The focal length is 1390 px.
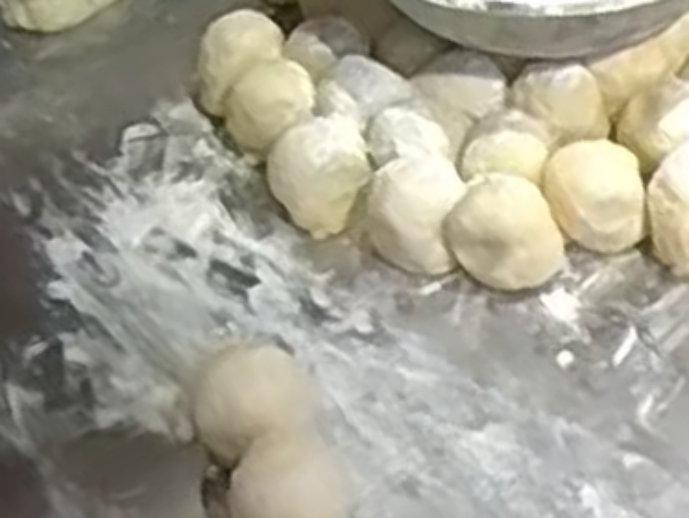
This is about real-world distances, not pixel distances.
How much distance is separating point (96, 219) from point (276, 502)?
0.817 feet

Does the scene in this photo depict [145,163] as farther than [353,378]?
Yes

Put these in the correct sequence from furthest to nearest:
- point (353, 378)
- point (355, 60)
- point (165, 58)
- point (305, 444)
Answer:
point (165, 58)
point (355, 60)
point (353, 378)
point (305, 444)

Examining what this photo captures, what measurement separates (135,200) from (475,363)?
0.747 ft

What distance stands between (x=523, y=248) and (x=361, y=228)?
0.307 ft

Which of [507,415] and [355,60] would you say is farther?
[355,60]

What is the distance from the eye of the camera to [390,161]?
73.6 centimetres

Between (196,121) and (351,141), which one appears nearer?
(351,141)

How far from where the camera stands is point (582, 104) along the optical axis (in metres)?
0.757

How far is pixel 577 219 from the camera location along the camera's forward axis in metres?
0.720

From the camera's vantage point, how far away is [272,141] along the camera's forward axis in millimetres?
779

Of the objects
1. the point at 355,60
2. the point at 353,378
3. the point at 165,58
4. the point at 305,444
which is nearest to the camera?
the point at 305,444

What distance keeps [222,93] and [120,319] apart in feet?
0.502

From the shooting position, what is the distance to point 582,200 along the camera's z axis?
0.711 meters

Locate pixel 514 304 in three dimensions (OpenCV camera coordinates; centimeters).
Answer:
(8.9, 2.4, 72.3)

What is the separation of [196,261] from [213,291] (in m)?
0.022

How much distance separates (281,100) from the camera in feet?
2.540

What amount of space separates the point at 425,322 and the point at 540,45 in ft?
0.536

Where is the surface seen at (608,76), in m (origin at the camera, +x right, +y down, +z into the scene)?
(0.149, -0.103, 0.772)

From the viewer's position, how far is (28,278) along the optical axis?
76.3cm

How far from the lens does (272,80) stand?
0.780m

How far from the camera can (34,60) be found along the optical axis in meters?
0.905

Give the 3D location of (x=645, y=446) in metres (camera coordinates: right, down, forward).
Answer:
(0.144, 0.090, 0.658)
